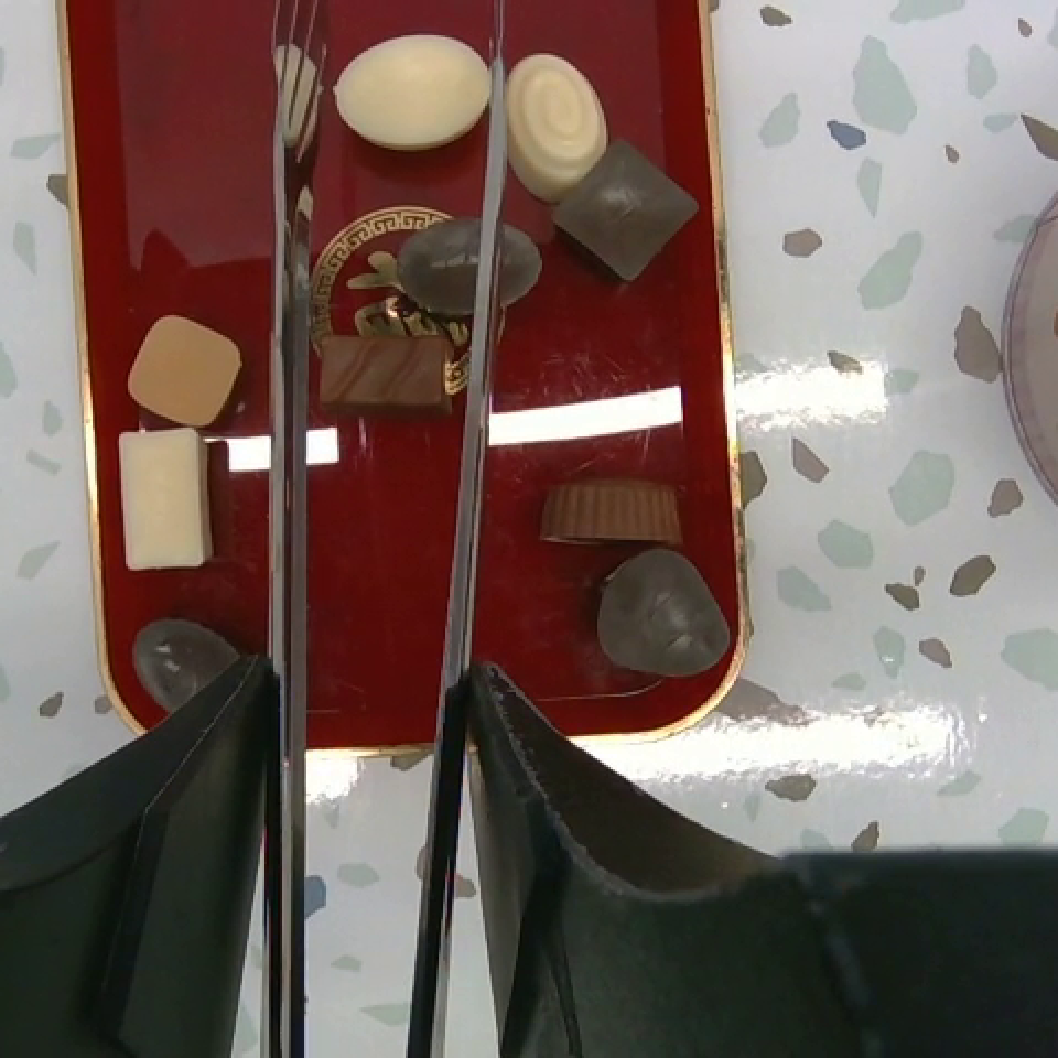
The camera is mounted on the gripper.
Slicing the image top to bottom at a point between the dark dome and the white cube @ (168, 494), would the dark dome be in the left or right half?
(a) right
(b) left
a
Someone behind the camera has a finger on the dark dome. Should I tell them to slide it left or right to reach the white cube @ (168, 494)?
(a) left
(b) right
a
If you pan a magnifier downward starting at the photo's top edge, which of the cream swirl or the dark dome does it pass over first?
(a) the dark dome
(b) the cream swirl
b
